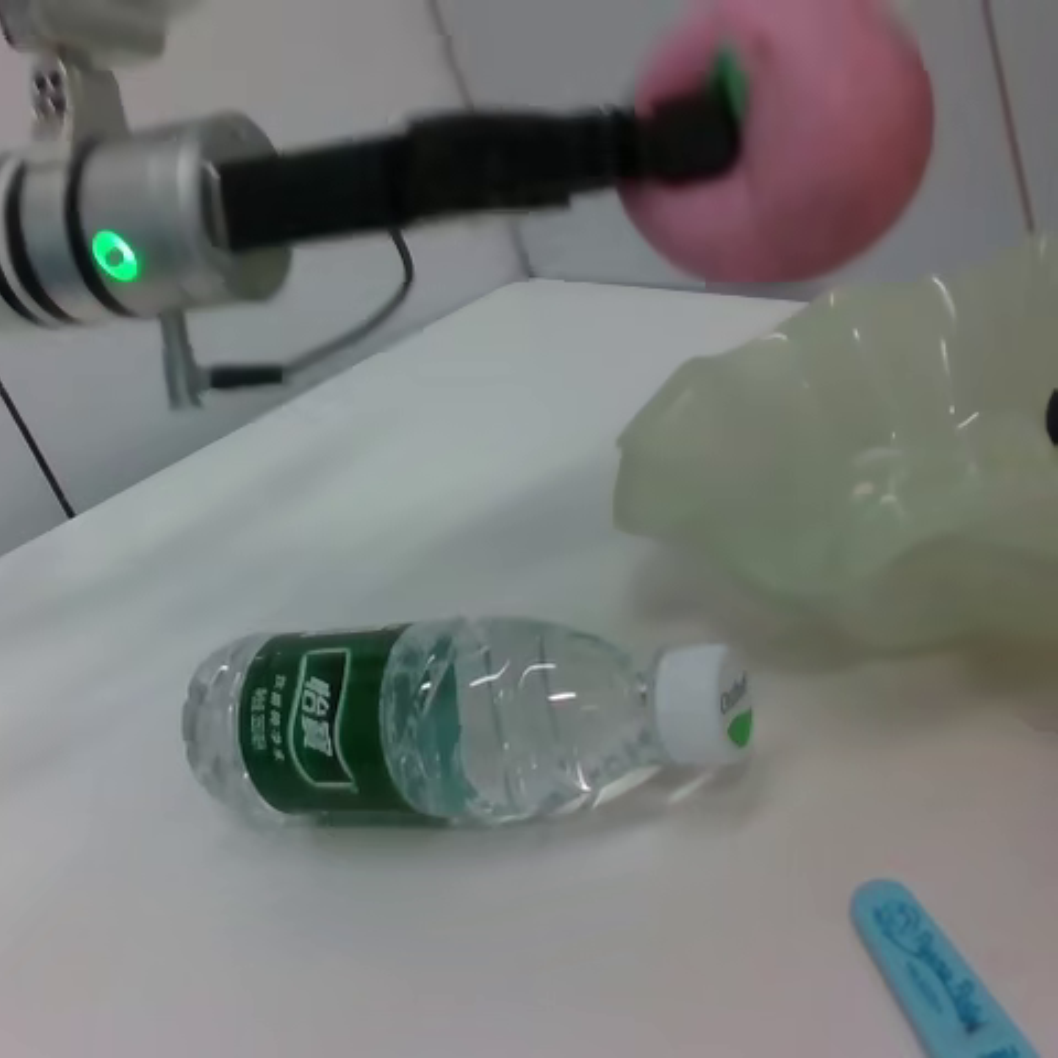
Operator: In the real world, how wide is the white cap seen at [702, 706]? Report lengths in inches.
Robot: 1.1 in
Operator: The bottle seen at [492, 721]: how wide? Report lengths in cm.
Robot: 5.9 cm
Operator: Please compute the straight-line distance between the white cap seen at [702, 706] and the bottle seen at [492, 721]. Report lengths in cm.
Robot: 6.0 cm
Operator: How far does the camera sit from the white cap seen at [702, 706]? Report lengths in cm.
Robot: 35.0 cm
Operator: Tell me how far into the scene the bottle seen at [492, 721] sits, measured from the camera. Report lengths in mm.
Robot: 379 mm
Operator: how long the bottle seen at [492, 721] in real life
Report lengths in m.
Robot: 0.177 m
